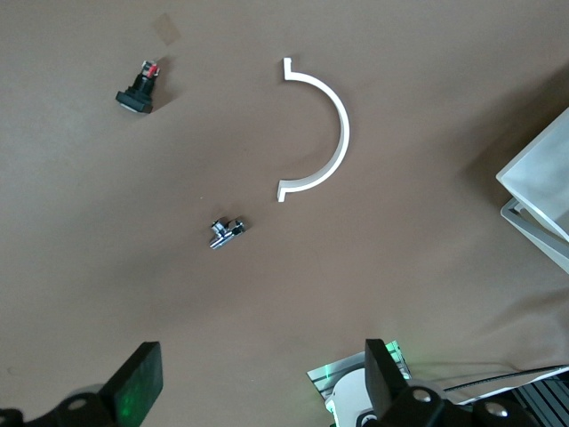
Question: How far do the fingertips need to slide left or right to match up with the white curved strip? Round it.
Answer: Right: 2 cm.

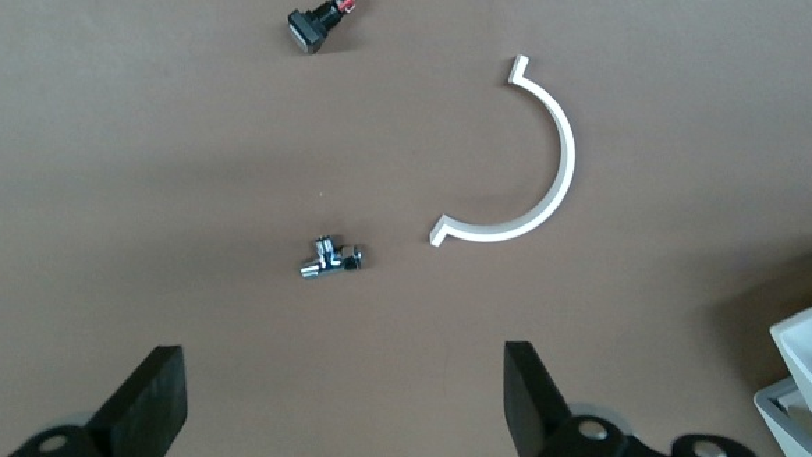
Question: How far do the fingertips need to slide left or right to match up with the white curved strip? Round it.
Answer: Right: 7 cm.

